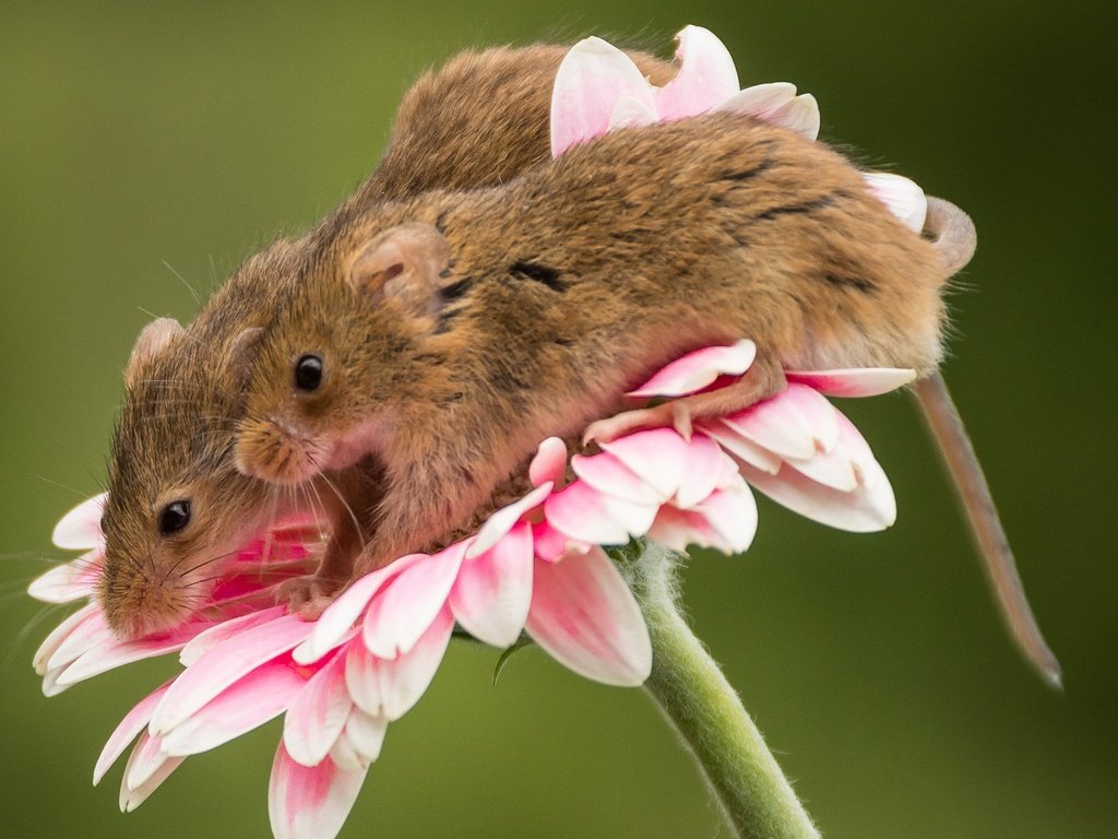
I want to know how far the brown mouse at (x=577, y=310) is from the camera. (in cm) A rough figure will do. Reply in plain English.
Answer: The depth at the brown mouse at (x=577, y=310) is 17 centimetres.
